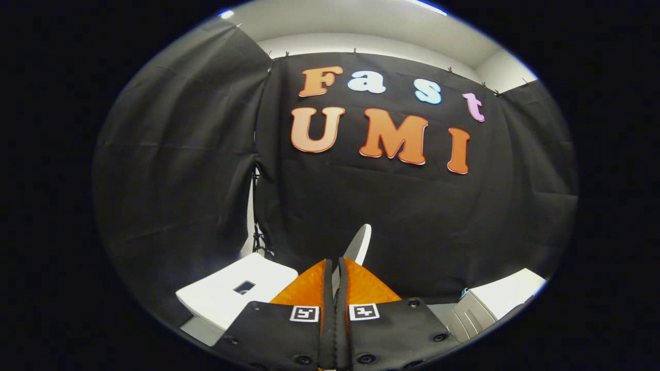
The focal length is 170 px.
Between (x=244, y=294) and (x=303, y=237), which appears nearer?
(x=244, y=294)

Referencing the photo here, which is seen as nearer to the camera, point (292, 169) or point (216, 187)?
point (216, 187)

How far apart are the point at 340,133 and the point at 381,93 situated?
0.466 metres

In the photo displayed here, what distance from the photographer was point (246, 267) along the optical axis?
18.96 inches

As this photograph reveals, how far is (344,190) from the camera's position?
1070mm

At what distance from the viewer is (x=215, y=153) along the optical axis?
76.3cm

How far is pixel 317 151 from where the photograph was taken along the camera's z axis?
1084mm

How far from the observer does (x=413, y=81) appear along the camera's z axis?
88.8cm

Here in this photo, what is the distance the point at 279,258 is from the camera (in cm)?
132.3

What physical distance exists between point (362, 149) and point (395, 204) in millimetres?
453

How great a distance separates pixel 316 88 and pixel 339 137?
0.510 metres

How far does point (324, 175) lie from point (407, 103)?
2.728 feet

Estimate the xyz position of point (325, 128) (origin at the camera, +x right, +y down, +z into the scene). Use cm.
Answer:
(-6.6, -46.6, 105.8)

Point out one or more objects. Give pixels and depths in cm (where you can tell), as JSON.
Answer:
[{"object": "white toilet lid", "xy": [360, 241]}, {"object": "black cloth wall", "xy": [392, 206], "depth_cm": 100.3}]

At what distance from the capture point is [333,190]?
1087 millimetres

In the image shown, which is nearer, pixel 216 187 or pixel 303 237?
pixel 216 187

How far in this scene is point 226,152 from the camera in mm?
843

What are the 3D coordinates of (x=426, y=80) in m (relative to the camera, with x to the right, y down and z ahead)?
(0.714, -0.964, 0.864)
